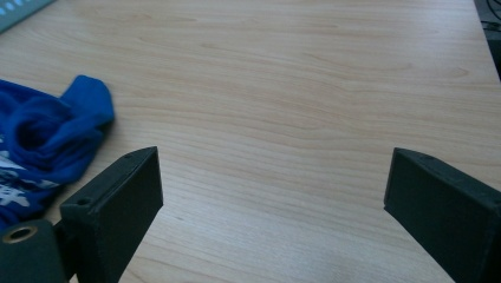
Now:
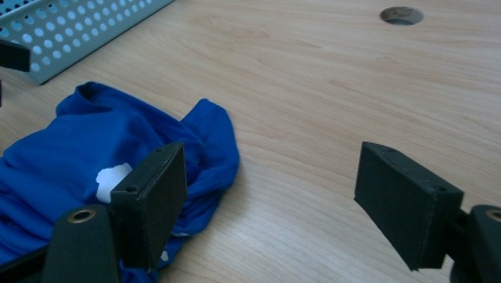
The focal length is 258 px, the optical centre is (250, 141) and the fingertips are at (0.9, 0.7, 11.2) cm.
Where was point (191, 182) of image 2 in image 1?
[50, 136]
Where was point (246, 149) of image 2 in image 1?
[123, 110]
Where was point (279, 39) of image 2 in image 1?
[160, 18]
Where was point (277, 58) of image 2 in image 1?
[156, 34]
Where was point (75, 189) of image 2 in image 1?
out of view
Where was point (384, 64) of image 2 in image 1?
[248, 25]
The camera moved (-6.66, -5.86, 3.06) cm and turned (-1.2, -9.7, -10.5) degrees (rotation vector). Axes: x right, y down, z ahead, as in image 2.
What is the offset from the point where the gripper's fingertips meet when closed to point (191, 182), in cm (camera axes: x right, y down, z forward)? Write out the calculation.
In image 1: (50, 136)
Lens distortion: small
Corrected for the turn = (50, 136) rotated by (1.2, 9.7, 10.5) degrees = (116, 102)
Parallax in y = 102 − 182 = -80 px
Pixels from centre = 102 − 141 = -39 px
Depth = (focal length × move down − pixels from centre × move ahead) / parallax = (258 × (-5.86) − (-39) × 3.06) / (-80) = (-1511.88 − (-119.34)) / (-80) = -1392.54 / (-80) = 17.4 cm
Right of the camera = (x − centre x) × depth / focal length = (191 − 250) × 17.4 / 258 = -4.0 cm
Down from the camera = (y − centre y) × depth / focal length = (182 − 141) × 17.4 / 258 = 2.8 cm
Offset = (right, down, depth) − fingertips = (-4.0, 2.8, 17.4) − (0.9, 0.7, 11.2) = (-4.9, 2.1, 6.2) cm
Would the fingertips close on that exact spot? no
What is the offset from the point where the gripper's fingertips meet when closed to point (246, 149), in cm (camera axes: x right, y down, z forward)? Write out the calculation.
In image 1: (123, 110)
Lens distortion: small
Corrected for the turn = (123, 110) rotated by (1.2, 9.7, 10.5) degrees = (181, 89)
Parallax in x = 181 − 246 = -65 px
Pixels from centre = 181 − 250 = -69 px
Depth = (focal length × move right − pixels from centre × move ahead) / parallax = (258 × (-6.66) − (-69) × 3.06) / (-65) = (-1718.28 − (-211.14)) / (-65) = -1507.14 / (-65) = 23.2 cm
Right of the camera = (x − centre x) × depth / focal length = (246 − 250) × 23.2 / 258 = -0.4 cm
Down from the camera = (y − centre y) × depth / focal length = (149 − 141) × 23.2 / 258 = 0.7 cm
Offset = (right, down, depth) − fingertips = (-0.4, 0.7, 23.2) − (0.9, 0.7, 11.2) = (-1.3, 0.0, 12.0) cm
Would the fingertips close on that exact spot? no
